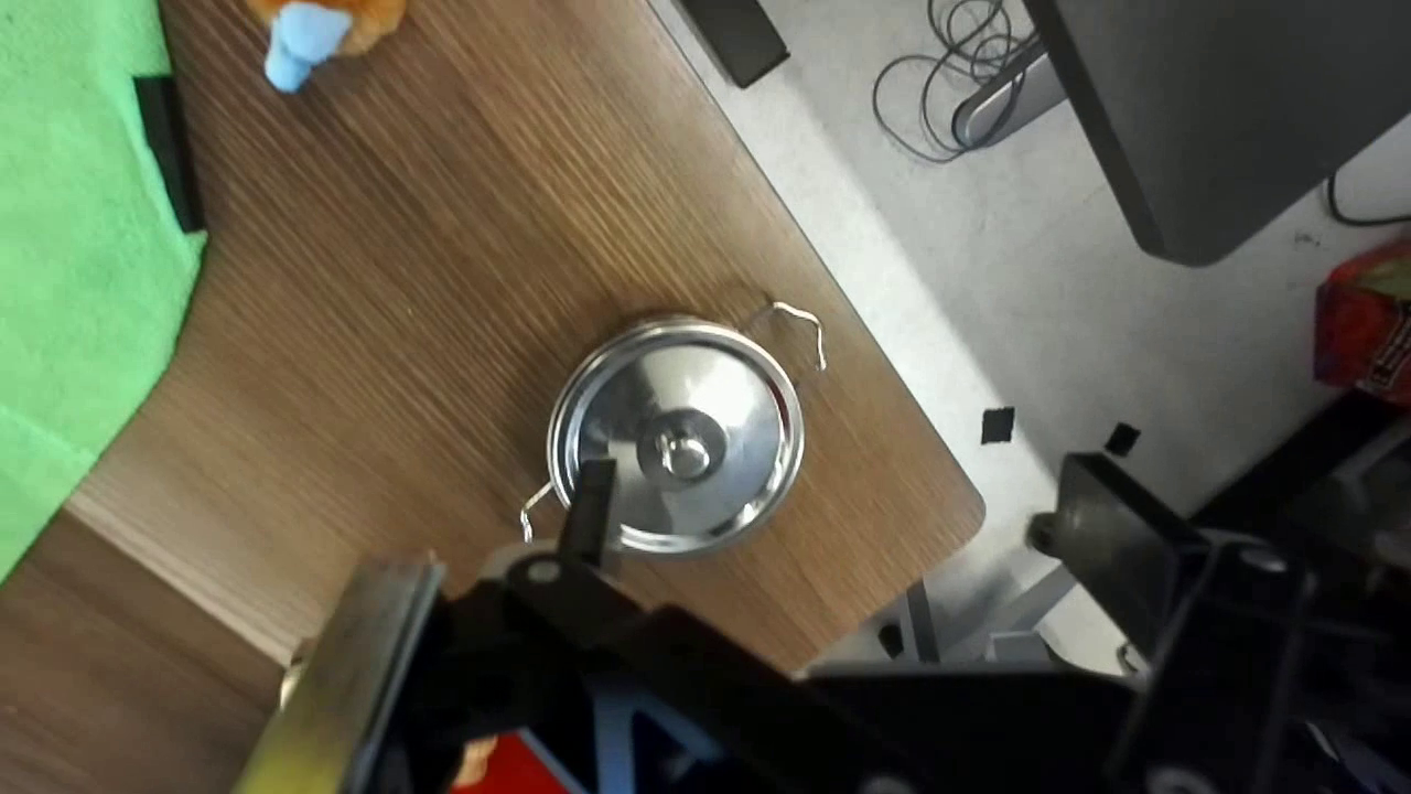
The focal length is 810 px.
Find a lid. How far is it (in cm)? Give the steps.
Location: (678, 400)
Edges: (582, 365), (774, 507)
Span in pixels = sqrt((774 - 582)^2 + (507 - 365)^2) = 239 px
Physical span: about 10.0 cm
Depth = focal length * physical span / span in pixels = 810 * 10.0 / 239 = 33.9 cm
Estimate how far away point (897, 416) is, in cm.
37.2
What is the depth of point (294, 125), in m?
0.275
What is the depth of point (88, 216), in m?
0.269
